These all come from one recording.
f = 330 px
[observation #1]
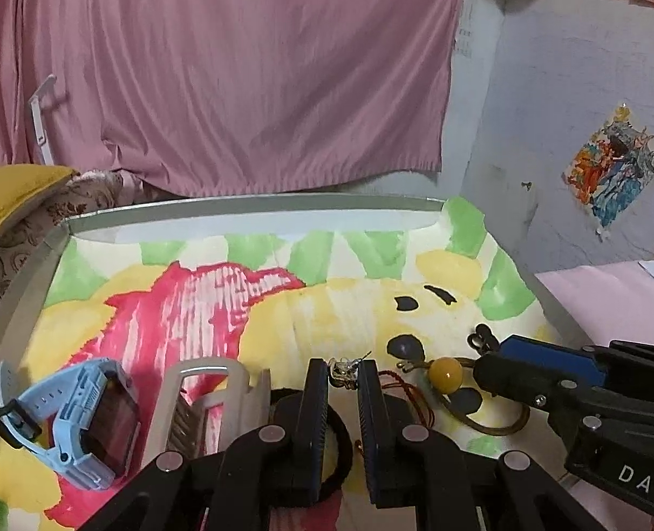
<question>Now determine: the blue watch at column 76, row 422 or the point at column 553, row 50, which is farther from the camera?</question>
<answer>That's the point at column 553, row 50.</answer>
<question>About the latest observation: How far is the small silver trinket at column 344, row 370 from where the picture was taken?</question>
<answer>The small silver trinket at column 344, row 370 sits about 122 mm away.</answer>
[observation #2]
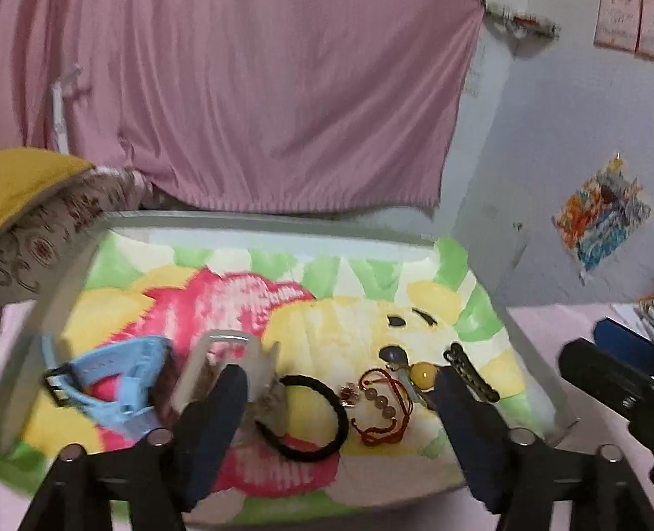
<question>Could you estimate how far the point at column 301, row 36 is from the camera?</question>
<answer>It's roughly 967 mm from the lens.</answer>
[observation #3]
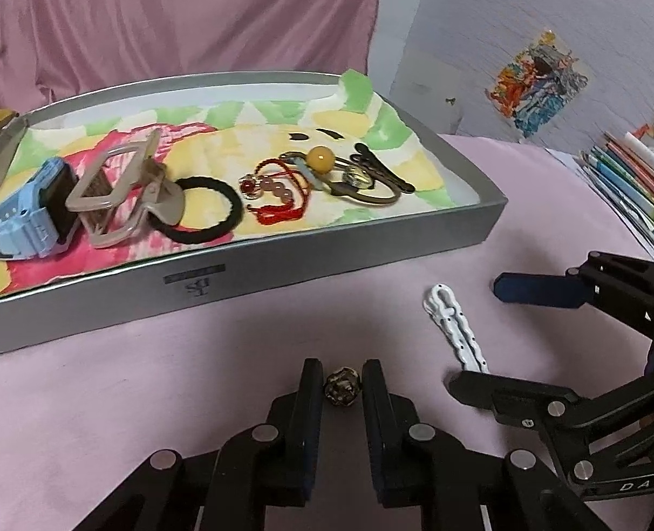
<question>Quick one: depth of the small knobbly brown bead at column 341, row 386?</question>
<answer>About 119 mm from the camera.</answer>
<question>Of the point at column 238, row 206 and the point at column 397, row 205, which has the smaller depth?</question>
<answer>Pretty sure it's the point at column 238, row 206.</answer>
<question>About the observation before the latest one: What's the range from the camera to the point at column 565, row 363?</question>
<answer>I'd estimate 110 mm.</answer>
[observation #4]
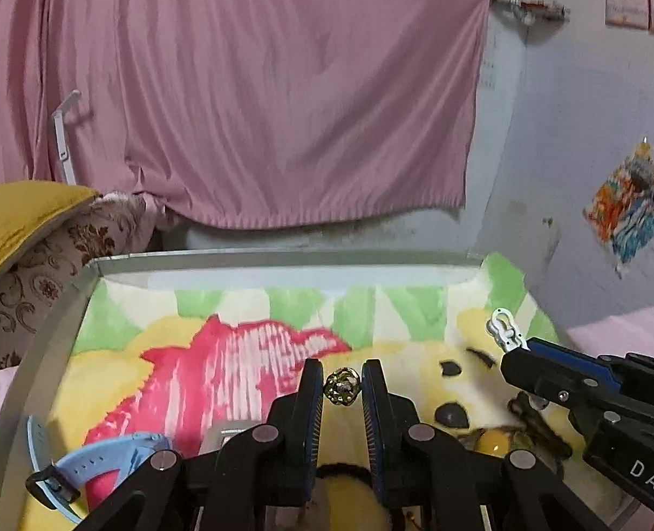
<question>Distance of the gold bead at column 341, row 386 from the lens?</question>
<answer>It's 119 mm away.</answer>
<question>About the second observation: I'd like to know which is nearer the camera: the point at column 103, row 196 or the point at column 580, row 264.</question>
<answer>It looks like the point at column 103, row 196 is nearer.</answer>
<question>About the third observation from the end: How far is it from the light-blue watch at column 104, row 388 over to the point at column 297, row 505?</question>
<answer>roughly 125 mm</answer>
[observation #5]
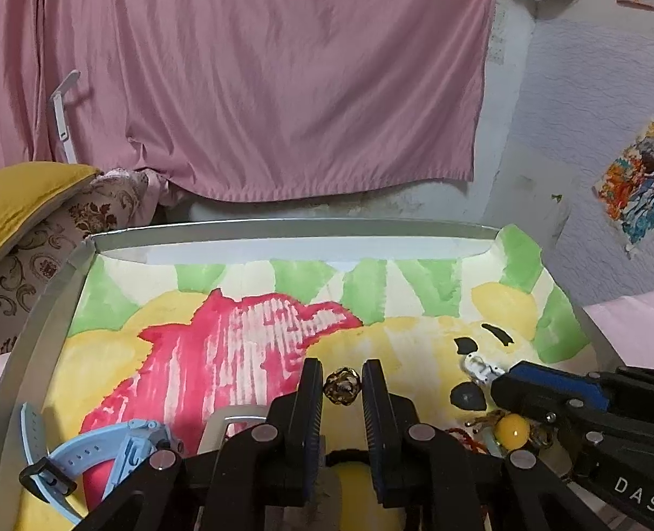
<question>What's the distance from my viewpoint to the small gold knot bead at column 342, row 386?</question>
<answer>Its depth is about 119 mm.</answer>
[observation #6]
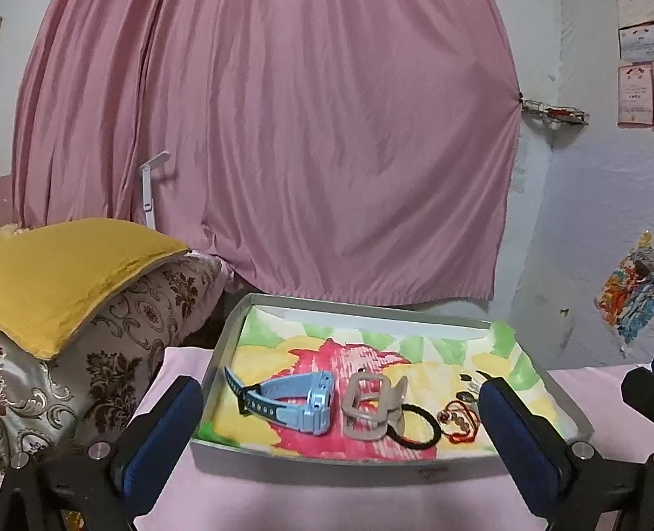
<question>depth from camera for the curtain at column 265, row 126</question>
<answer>About 1241 mm from the camera.</answer>
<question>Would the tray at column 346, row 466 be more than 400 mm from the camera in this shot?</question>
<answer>no</answer>
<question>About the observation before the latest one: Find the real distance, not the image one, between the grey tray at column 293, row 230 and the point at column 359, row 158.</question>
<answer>I get 1036 mm.</answer>
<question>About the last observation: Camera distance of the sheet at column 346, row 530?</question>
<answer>Maybe 161 mm.</answer>
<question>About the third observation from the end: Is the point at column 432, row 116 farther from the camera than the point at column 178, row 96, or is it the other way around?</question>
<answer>That's the point at column 432, row 116.</answer>
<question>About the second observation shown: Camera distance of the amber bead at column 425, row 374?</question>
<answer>Around 192 mm.</answer>
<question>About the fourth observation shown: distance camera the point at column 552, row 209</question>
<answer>Somewhere near 1025 mm.</answer>
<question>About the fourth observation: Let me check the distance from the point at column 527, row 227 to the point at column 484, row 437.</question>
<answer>Somewhere around 1287 mm.</answer>
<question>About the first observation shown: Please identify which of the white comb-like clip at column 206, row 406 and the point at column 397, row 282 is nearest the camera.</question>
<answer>Pretty sure it's the white comb-like clip at column 206, row 406.</answer>
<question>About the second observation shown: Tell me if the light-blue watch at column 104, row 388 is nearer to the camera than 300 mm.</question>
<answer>yes</answer>
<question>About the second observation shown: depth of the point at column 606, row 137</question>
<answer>Approximately 736 mm.</answer>
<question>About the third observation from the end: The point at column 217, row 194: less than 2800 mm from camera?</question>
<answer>yes</answer>
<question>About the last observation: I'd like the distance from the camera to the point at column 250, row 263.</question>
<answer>About 1402 mm.</answer>
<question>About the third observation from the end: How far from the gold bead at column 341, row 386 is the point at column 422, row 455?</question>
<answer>Close to 54 mm.</answer>
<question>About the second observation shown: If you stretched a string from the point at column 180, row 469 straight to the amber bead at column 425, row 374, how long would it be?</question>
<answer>Around 163 mm, point to point.</answer>
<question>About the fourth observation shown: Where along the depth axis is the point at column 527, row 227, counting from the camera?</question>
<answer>Estimated at 1165 mm.</answer>
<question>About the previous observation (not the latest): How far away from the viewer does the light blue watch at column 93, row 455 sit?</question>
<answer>97 mm or so.</answer>
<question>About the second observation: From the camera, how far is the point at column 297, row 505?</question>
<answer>I'd say 115 mm.</answer>
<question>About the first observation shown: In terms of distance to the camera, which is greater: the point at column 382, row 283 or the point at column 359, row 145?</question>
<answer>the point at column 359, row 145</answer>
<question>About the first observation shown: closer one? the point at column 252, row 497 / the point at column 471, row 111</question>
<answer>The point at column 252, row 497 is closer to the camera.</answer>
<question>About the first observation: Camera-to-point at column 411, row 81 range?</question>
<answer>It's 1085 mm away.</answer>
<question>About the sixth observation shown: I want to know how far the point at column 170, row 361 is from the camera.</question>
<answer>The point at column 170, row 361 sits about 299 mm away.</answer>
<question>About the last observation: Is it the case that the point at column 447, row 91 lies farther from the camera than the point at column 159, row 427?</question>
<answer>yes</answer>
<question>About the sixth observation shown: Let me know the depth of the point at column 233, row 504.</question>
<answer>The depth is 170 mm.</answer>
